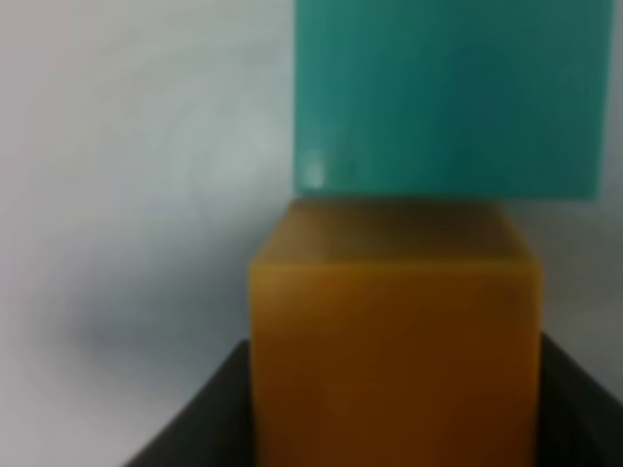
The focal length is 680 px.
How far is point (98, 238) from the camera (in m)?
0.134
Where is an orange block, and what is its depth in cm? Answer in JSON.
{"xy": [395, 310], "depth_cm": 9.8}
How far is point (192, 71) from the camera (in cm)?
12.8
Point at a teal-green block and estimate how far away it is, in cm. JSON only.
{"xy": [452, 45], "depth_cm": 8.8}
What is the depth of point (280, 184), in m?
0.131
